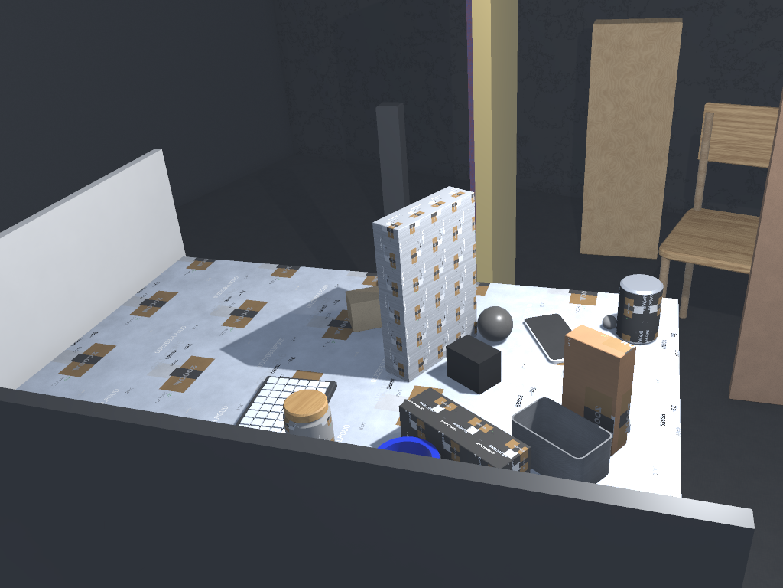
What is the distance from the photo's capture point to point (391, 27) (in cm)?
433.1

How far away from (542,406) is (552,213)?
9.717 ft

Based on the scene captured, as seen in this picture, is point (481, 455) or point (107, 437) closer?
point (107, 437)

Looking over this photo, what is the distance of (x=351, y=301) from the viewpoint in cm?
144.0

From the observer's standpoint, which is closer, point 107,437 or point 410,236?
point 107,437

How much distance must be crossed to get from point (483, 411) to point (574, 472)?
228 mm

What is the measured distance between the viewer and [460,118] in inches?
170.63

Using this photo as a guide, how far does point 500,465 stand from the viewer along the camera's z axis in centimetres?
99.4

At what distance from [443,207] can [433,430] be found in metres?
0.38

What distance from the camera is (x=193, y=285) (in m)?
1.69

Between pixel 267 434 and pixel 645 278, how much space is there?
89.2 centimetres

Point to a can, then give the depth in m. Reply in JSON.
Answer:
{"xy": [639, 308], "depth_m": 1.312}

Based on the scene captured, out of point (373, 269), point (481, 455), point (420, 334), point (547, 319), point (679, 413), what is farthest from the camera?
point (373, 269)

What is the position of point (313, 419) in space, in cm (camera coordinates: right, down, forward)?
(-10.7, 17.2, 101.4)

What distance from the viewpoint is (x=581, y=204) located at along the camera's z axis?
405.3 centimetres

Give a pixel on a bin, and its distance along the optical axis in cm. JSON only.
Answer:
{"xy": [565, 436], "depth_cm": 112.0}

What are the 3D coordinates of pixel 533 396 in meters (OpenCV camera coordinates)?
(0.236, 0.171, 1.237)

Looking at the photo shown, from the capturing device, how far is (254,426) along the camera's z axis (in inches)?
47.02

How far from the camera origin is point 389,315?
1.26 m
